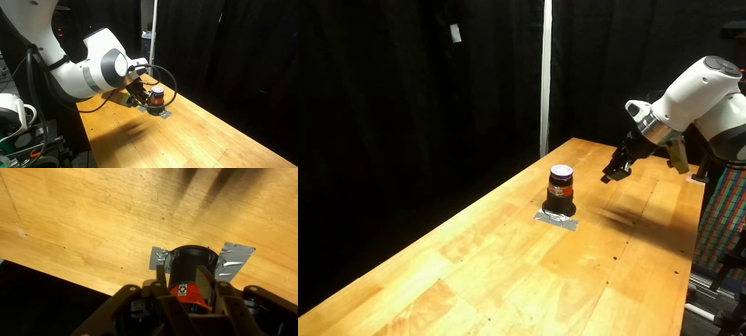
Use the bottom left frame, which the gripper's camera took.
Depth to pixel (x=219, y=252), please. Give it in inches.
Maybe 11.4 inches.
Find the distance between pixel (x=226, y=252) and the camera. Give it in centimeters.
Roughly 28.8 centimeters from the viewpoint.
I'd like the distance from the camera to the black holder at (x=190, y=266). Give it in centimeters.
Depth: 27.9 centimeters.
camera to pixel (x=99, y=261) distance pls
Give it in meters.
Roughly 0.386 meters from the viewpoint.
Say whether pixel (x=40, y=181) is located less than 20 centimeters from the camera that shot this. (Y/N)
N.
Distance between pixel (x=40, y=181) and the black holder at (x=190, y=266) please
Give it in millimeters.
269 millimeters or so.
